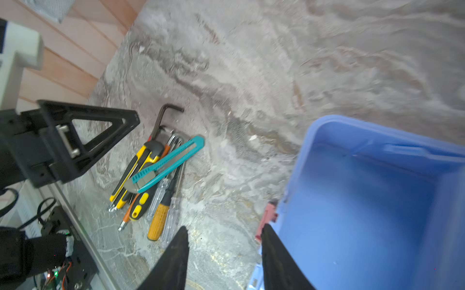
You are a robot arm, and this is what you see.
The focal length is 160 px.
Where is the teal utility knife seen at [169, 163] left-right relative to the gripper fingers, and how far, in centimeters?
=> 9.1 centimeters left
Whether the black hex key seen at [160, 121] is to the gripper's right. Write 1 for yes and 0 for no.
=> 0
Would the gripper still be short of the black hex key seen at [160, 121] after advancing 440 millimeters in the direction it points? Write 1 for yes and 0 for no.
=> 0
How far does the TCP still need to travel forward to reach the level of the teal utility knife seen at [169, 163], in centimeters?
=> about 18.6 centimeters
